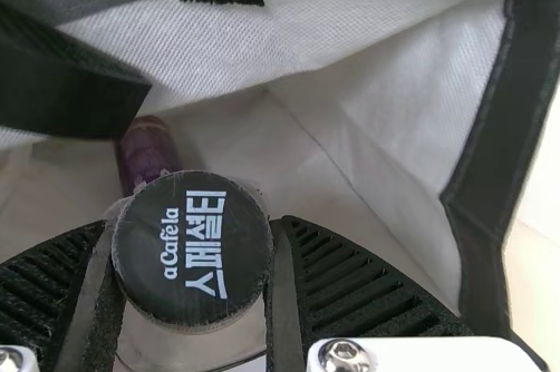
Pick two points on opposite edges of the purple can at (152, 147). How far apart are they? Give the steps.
Real span: about 5.6 cm
Edges: (118, 163), (172, 138)
Apparent span = sqrt((172 - 118)^2 + (163 - 138)^2) = 60 px
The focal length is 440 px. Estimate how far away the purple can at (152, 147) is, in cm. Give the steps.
Depth = focal length * real span / apparent span = 440 * 5.6 / 60 = 41.1 cm
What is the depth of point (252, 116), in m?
0.472
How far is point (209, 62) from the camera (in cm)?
15.0
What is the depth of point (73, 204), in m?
0.421
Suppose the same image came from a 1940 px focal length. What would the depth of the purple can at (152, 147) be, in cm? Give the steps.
Depth = focal length * real span / apparent span = 1940 * 5.6 / 60 = 181.1 cm
